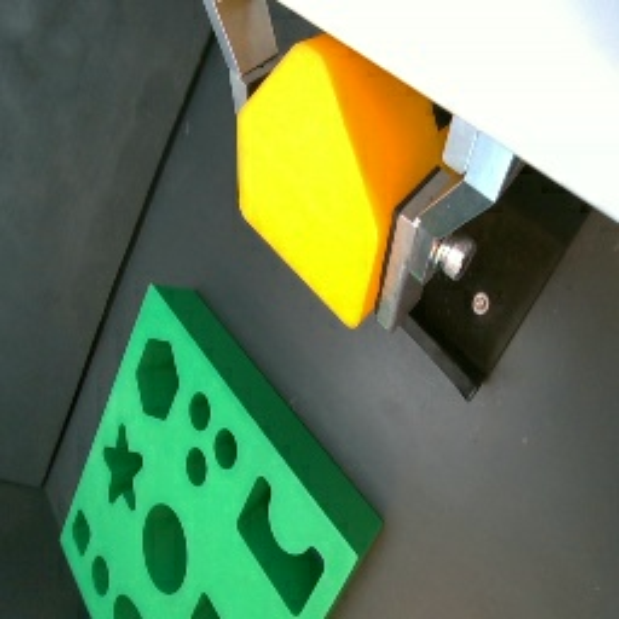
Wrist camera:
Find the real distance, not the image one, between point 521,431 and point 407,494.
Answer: 78 mm
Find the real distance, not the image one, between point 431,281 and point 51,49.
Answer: 360 mm
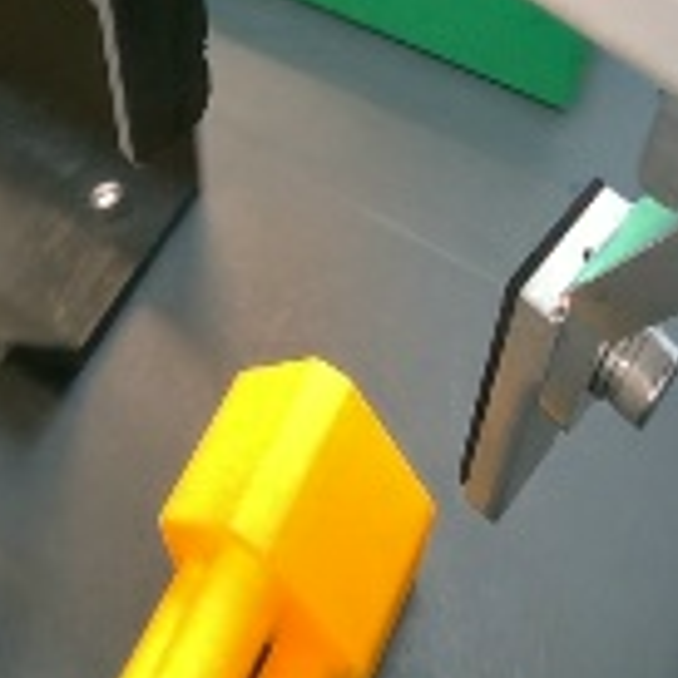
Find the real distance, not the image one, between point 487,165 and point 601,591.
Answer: 142 mm
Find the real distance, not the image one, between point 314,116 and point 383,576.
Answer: 182 mm
